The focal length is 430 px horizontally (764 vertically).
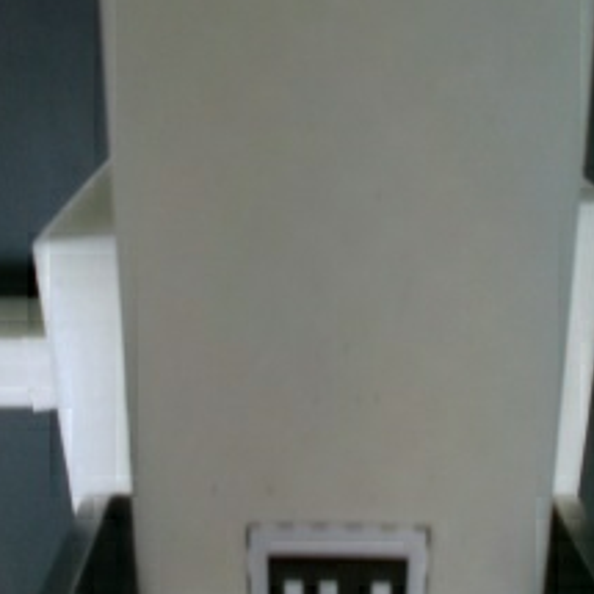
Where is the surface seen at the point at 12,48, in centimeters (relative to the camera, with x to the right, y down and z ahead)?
(-13.7, -6.7, 21.0)

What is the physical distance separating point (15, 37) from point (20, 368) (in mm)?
90

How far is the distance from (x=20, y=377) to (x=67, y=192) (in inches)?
2.21

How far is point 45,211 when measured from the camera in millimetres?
225

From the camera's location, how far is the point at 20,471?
0.841 feet

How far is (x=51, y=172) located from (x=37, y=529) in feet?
0.416

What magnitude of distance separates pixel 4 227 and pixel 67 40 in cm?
6.7

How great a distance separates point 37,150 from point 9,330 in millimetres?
52

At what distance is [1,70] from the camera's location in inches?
8.34

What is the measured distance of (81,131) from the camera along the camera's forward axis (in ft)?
0.713

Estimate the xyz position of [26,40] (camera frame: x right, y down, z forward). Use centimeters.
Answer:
(-13.0, -6.9, 20.9)

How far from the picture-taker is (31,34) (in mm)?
208

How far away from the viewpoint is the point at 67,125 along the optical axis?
0.217 meters

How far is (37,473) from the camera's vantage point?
0.843 ft

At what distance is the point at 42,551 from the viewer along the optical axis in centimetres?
26.8

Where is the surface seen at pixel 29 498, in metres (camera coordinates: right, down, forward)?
(-0.159, 0.067, 0.260)

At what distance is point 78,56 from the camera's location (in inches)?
8.26
